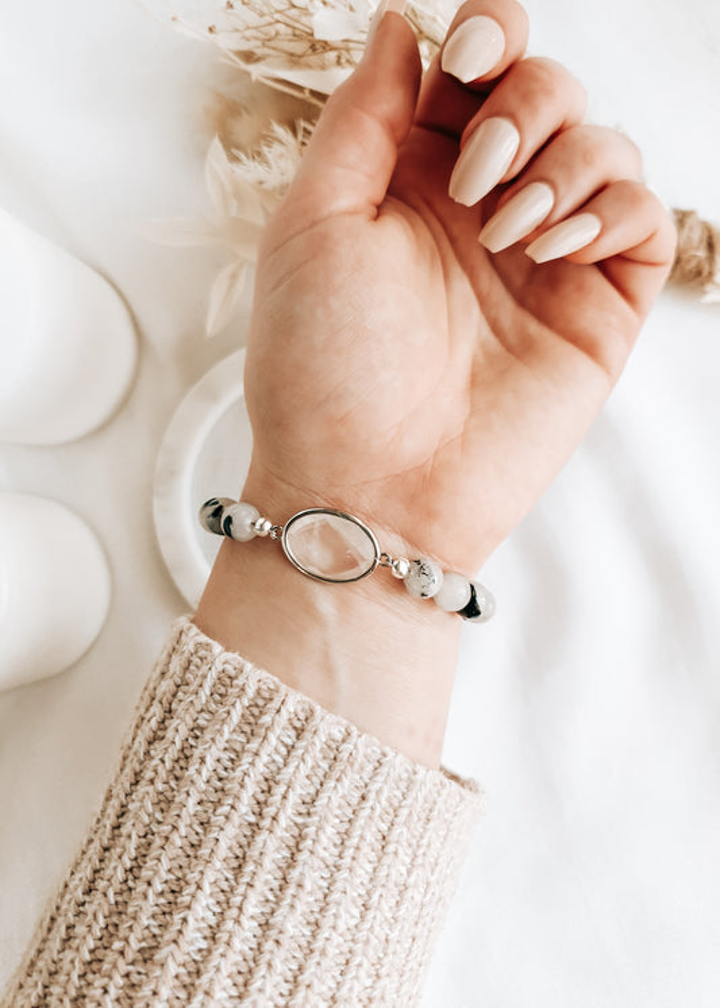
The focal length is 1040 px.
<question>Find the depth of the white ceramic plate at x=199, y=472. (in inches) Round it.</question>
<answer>The white ceramic plate at x=199, y=472 sits about 11 in away.</answer>
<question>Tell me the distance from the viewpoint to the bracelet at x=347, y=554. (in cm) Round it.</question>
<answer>Roughly 23 cm.</answer>
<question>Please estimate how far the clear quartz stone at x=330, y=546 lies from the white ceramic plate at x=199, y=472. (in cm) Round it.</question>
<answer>Looks like 6 cm.</answer>
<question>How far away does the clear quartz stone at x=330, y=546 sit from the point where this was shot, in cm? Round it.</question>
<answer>23 cm from the camera.</answer>
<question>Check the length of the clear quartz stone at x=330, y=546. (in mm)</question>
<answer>Around 20 mm long.</answer>
